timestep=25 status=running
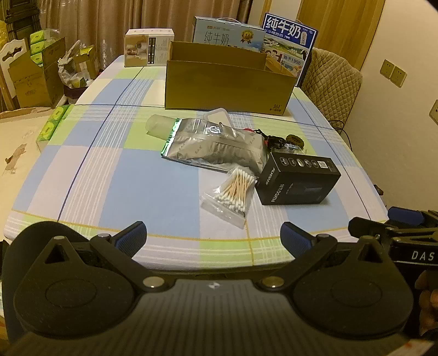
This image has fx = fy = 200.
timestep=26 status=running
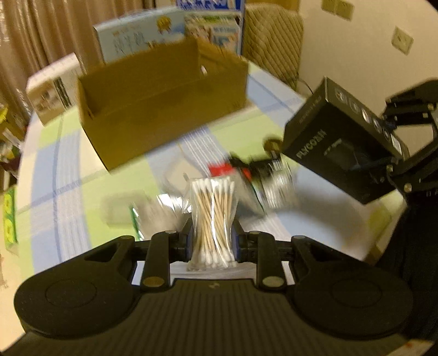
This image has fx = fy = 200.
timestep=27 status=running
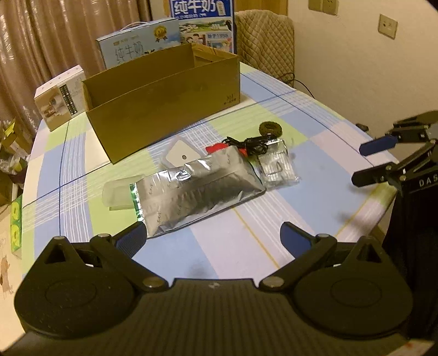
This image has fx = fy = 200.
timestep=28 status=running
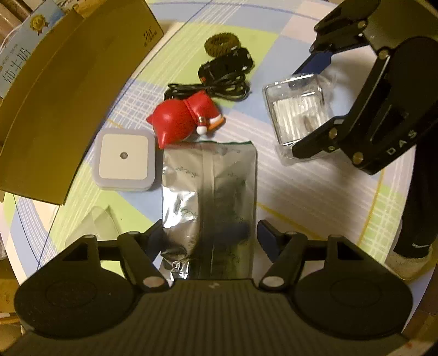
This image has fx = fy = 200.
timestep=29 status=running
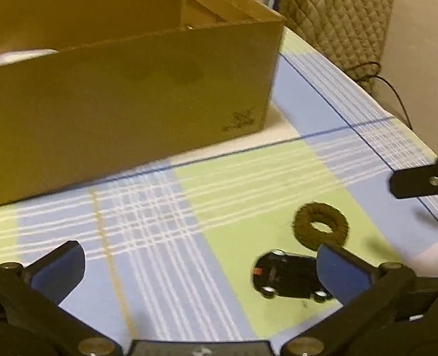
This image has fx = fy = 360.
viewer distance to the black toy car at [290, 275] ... 9in
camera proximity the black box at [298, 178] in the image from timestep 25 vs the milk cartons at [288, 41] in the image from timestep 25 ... the black box
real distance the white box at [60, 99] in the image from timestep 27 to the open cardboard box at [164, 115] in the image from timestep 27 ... 15in
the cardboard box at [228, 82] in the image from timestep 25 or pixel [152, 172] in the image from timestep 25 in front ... pixel [152, 172] in the image from timestep 25
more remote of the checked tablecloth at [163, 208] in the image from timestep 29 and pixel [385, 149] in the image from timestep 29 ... pixel [385, 149] in the image from timestep 29
